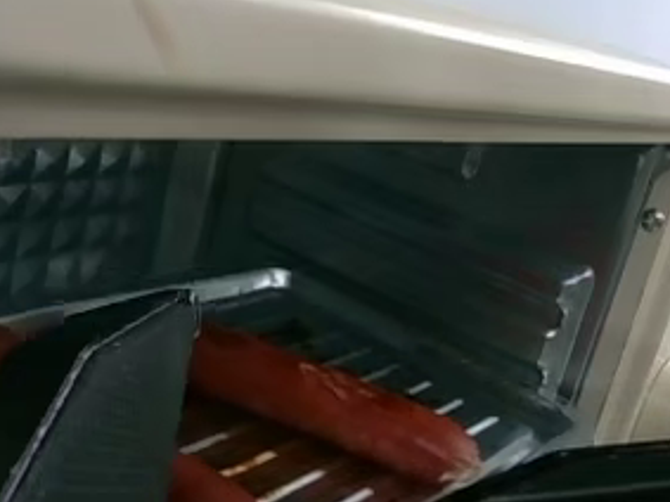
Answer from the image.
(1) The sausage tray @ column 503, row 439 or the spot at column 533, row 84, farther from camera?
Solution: The sausage tray @ column 503, row 439
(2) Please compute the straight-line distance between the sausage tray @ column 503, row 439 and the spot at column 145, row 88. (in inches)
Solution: 10.1 in
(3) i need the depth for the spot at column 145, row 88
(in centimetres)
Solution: 8.9 cm
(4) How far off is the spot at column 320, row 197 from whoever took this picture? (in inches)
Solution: 15.2 in
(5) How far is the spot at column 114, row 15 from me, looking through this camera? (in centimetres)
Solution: 8.4 cm
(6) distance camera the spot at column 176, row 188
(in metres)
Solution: 0.395 m
